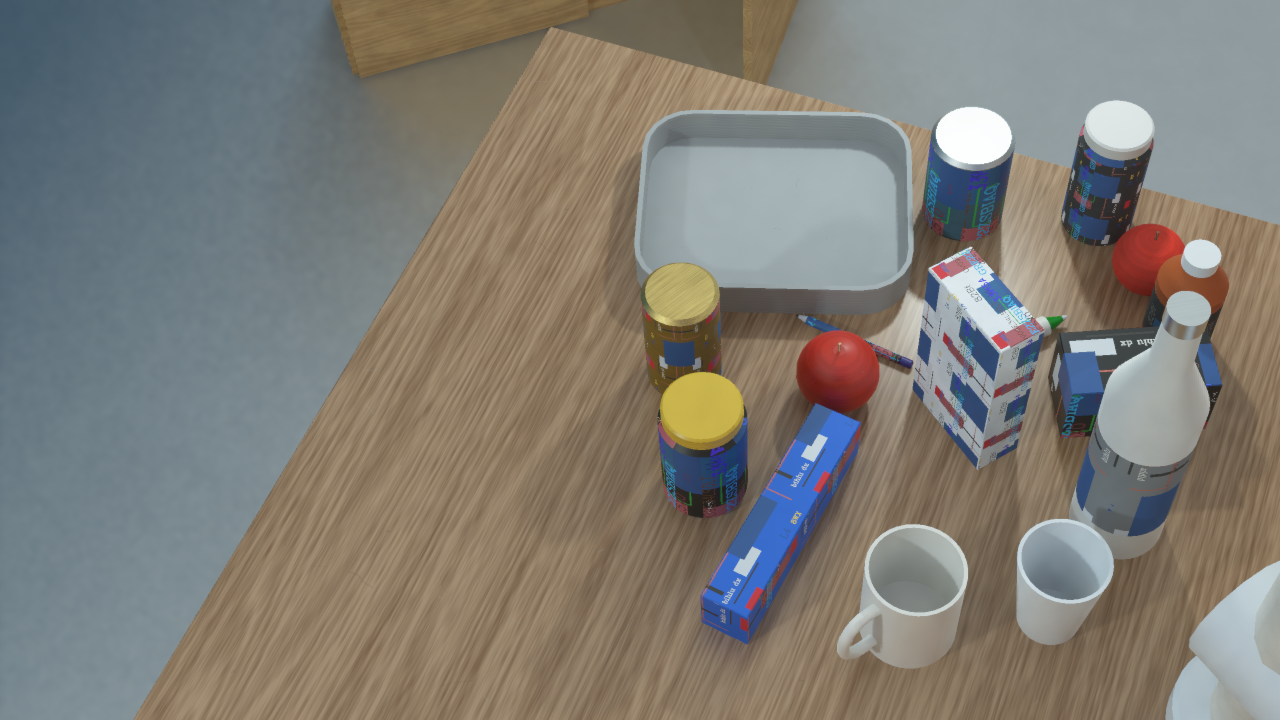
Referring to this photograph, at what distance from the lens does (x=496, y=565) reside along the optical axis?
58.52 inches

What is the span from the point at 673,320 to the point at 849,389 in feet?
0.538

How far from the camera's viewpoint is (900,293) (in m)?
1.607

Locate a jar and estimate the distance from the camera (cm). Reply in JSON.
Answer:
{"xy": [703, 444], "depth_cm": 140.1}

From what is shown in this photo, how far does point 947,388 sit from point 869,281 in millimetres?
172

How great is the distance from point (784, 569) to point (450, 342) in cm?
38.3

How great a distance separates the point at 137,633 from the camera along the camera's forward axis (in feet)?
7.788

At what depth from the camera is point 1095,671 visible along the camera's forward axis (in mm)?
1406

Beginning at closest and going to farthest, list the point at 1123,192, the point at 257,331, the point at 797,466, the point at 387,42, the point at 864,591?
the point at 864,591, the point at 797,466, the point at 1123,192, the point at 257,331, the point at 387,42

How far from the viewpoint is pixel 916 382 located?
154.4 cm

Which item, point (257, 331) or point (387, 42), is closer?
point (257, 331)

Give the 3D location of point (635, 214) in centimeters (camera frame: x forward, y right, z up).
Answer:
(168.7, -0.4, 13.8)

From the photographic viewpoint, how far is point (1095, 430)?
1368 millimetres

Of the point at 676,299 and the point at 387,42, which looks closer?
the point at 676,299

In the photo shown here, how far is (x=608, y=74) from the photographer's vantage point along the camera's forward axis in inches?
70.40

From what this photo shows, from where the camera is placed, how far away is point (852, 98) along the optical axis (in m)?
2.833

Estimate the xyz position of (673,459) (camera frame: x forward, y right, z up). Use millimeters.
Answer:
(1432, 27, -80)

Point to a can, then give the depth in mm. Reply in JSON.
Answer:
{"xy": [680, 323], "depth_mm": 1467}

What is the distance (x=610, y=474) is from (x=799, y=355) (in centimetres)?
19.3
